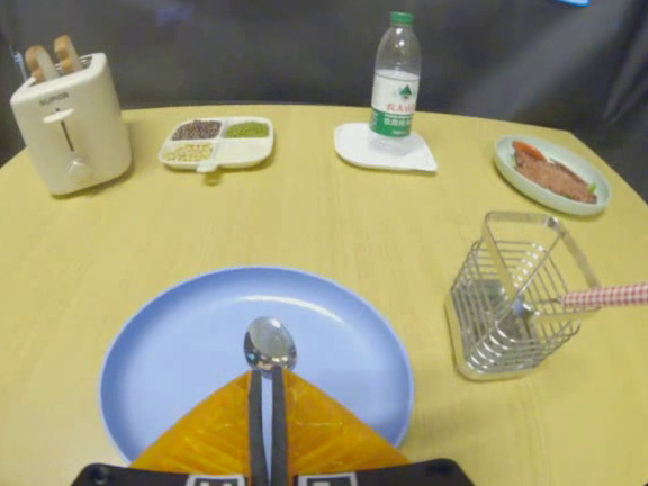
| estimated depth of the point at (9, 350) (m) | 0.213 |
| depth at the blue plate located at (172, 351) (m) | 0.238 |
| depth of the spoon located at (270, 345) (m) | 0.164 |
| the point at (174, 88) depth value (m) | 0.666 |
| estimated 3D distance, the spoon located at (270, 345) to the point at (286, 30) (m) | 0.673 |
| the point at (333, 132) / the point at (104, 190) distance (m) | 0.366 |
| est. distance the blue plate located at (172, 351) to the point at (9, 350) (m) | 0.156 |
